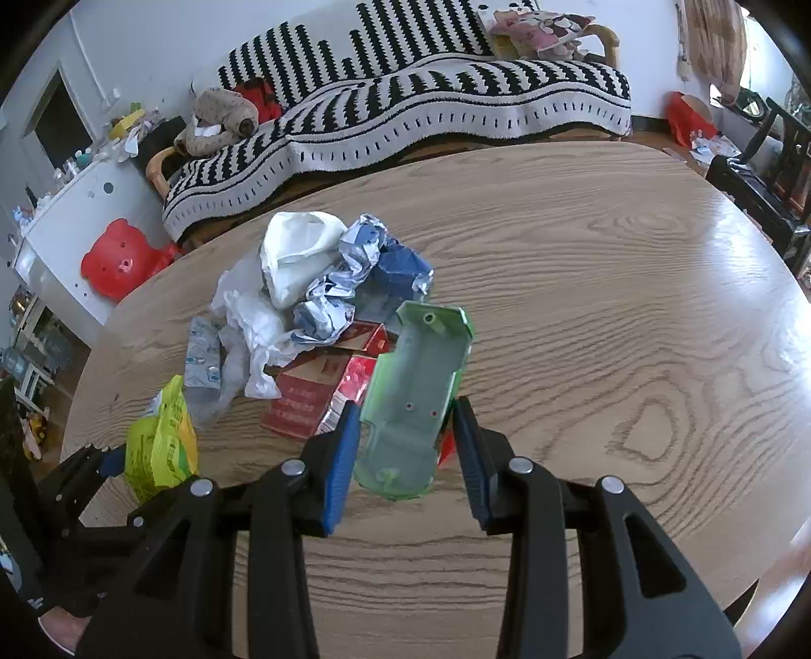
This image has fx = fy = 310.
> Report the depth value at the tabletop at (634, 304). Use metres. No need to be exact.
That's 0.18 metres.
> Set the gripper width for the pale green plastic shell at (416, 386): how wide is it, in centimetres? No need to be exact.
Roughly 3 centimetres.
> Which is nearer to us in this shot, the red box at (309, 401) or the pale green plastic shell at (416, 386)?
The pale green plastic shell, it seems.
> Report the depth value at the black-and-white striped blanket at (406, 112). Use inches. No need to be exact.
26 inches from the camera.
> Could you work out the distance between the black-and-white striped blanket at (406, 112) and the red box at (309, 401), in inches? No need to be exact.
It's about 31 inches.
